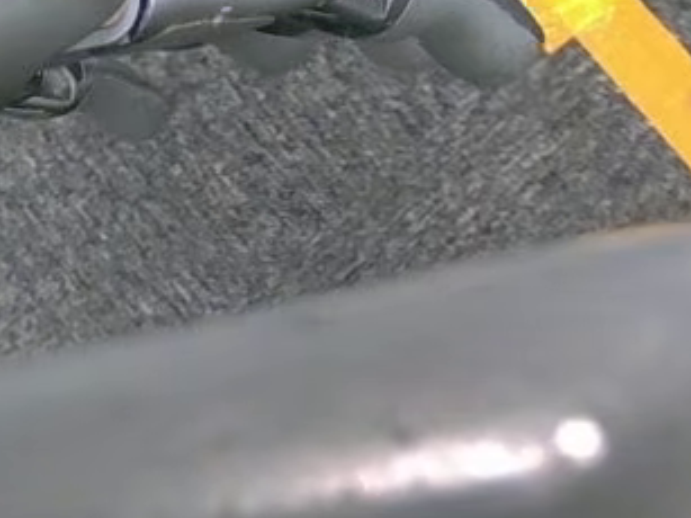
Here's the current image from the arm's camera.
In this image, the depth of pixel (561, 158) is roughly 57.4 cm.
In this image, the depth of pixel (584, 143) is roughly 56.8 cm.
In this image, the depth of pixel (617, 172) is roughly 56.6 cm.
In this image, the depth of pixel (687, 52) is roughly 54.5 cm.
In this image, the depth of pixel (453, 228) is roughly 60.0 cm.
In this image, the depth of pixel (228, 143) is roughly 63.5 cm.
